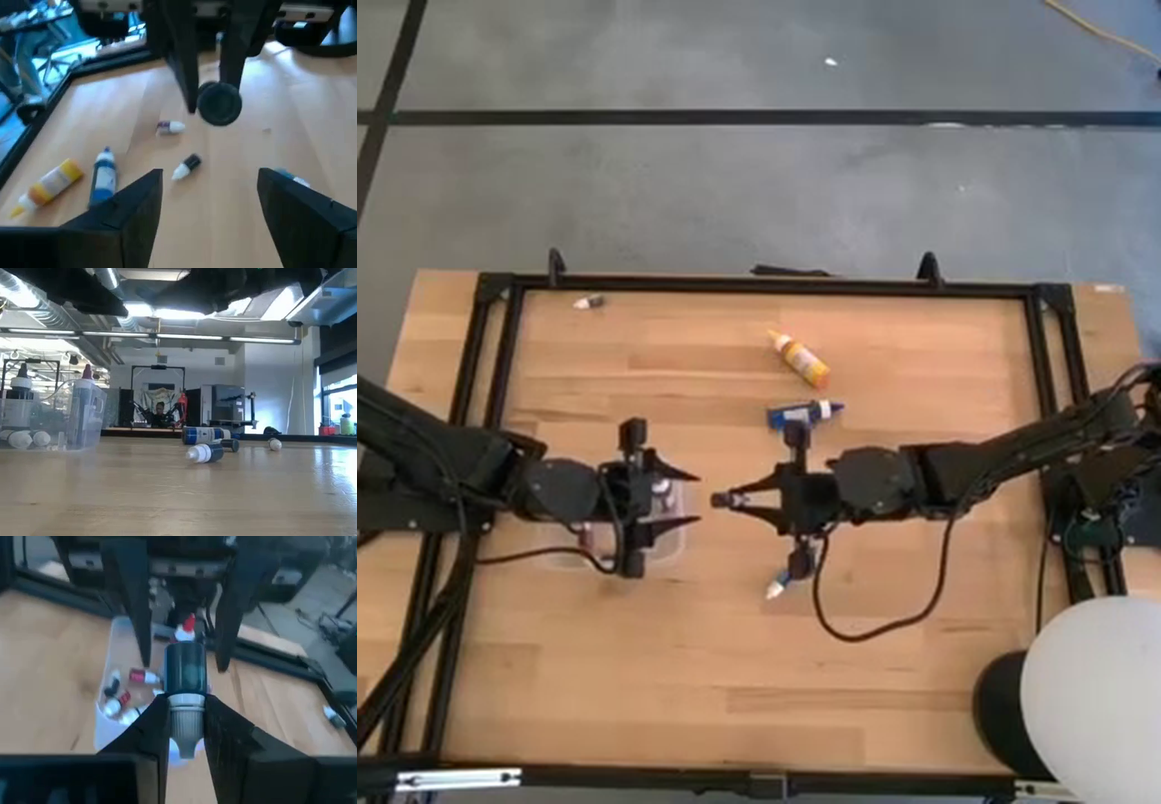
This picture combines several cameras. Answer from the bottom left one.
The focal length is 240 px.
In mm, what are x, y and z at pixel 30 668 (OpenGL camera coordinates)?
(-214, 3, -333)

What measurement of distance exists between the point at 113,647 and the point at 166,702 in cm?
30.9

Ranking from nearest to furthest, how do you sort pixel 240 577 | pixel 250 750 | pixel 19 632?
pixel 250 750 → pixel 240 577 → pixel 19 632

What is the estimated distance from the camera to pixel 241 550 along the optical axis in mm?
148

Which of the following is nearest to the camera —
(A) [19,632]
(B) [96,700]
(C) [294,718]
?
(B) [96,700]

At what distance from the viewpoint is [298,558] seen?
169 mm

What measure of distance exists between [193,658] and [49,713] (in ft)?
0.862

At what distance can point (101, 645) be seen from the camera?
1.391 ft

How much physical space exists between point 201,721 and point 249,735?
2.6 cm

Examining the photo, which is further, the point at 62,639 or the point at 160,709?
the point at 62,639

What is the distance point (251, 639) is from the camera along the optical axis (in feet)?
2.137

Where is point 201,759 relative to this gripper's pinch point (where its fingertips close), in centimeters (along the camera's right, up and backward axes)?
(2.6, -10.1, -21.3)

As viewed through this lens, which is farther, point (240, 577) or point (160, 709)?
point (240, 577)

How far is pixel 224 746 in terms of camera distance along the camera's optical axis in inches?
2.98

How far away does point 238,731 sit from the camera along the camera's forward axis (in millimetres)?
72

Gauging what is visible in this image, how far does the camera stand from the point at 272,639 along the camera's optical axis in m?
0.701

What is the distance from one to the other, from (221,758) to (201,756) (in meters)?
0.263

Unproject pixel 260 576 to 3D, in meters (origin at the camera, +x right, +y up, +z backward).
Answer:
(0.051, 0.059, -0.154)

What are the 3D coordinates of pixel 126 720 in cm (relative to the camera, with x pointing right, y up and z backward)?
(-7.0, -6.9, -31.9)

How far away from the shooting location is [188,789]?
285 mm

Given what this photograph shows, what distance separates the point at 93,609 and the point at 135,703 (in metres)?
0.244

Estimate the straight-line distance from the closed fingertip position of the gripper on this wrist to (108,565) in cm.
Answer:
11.1

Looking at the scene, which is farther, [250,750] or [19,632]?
[19,632]

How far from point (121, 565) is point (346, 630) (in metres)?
4.540

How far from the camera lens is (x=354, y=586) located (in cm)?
427.2

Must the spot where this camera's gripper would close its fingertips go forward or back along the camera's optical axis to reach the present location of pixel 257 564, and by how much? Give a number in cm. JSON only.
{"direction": "forward", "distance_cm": 4.2}

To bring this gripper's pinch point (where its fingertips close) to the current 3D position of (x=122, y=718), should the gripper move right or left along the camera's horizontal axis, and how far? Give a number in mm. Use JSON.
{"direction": "left", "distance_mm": 81}
